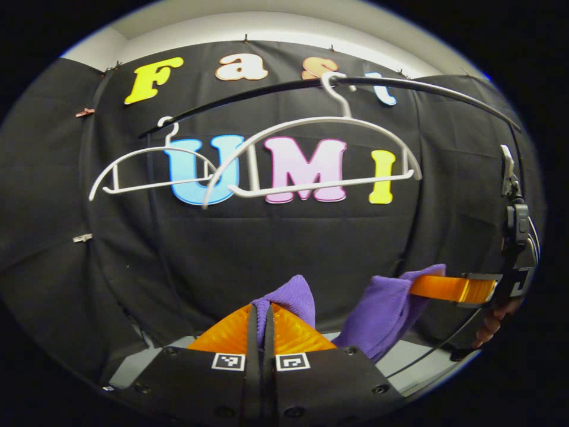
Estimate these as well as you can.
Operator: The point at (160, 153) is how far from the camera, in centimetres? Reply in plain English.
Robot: Seen from the camera, the point at (160, 153) lies at a depth of 61.0 cm.
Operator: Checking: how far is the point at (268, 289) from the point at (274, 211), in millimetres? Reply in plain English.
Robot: In the real scene, the point at (268, 289) and the point at (274, 211) are separated by 433 mm, point to point.
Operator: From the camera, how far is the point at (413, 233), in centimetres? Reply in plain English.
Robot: The point at (413, 233) sits 96.7 cm from the camera.
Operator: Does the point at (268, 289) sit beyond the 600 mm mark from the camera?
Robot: Yes
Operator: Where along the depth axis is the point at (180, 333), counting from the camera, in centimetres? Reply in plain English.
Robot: The camera sees the point at (180, 333) at a depth of 86.7 cm.
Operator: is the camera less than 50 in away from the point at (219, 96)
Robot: Yes
